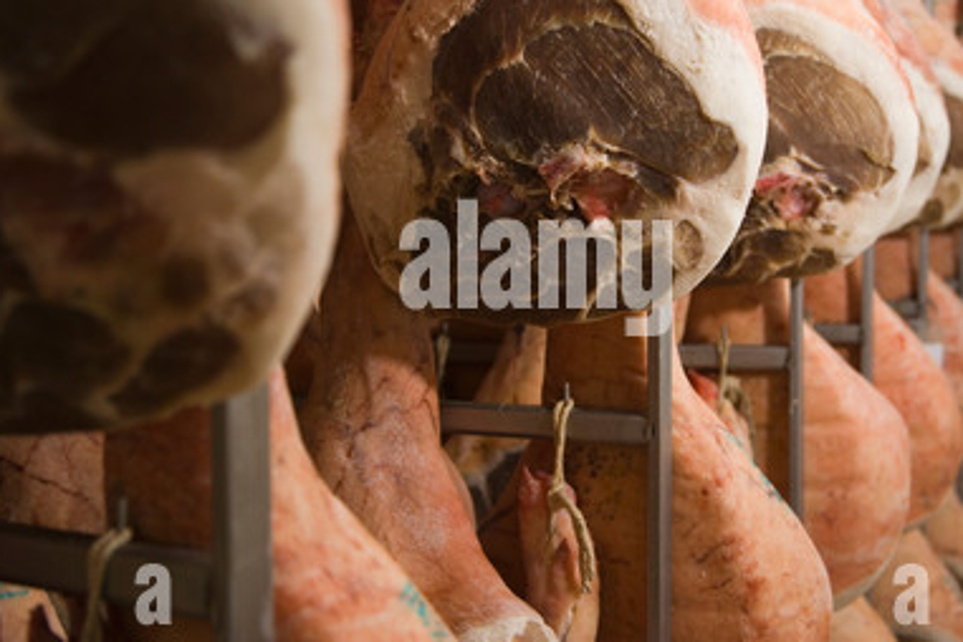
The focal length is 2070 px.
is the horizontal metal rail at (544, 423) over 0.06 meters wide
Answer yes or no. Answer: No.
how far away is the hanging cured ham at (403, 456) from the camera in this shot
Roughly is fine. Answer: Roughly 1.5 meters.
